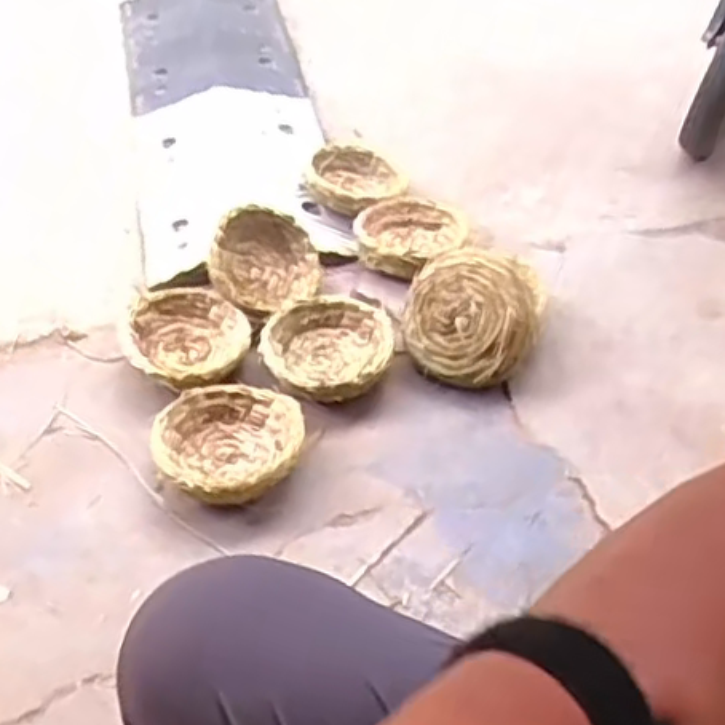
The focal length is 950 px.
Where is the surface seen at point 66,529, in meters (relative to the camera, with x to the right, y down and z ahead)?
(-0.360, 0.203, 1.152)

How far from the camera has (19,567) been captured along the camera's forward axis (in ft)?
3.617

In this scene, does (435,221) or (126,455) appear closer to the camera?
(126,455)

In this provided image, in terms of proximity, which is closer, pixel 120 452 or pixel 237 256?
pixel 120 452

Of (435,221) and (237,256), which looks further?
(435,221)

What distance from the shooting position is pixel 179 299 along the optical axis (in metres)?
1.372

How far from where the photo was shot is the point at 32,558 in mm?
1115

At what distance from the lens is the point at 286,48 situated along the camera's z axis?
6.758 ft

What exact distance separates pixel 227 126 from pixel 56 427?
79.3 cm

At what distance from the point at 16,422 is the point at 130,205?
20.01 inches

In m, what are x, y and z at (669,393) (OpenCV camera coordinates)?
(0.412, 0.042, 1.300)

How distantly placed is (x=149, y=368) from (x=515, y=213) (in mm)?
715

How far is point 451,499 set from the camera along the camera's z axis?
3.802 ft

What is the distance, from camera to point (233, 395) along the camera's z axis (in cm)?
122.9

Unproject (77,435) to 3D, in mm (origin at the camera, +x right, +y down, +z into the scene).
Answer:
(-378, 96, 1254)

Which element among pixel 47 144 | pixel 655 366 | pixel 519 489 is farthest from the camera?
pixel 47 144

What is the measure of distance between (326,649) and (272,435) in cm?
72.8

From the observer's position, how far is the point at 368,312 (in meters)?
1.347

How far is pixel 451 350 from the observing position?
1.271 meters

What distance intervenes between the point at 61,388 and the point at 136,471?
0.207m

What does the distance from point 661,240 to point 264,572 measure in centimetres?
117.5

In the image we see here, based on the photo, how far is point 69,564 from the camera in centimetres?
110.7

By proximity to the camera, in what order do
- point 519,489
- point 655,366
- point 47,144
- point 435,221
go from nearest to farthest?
point 519,489, point 655,366, point 435,221, point 47,144
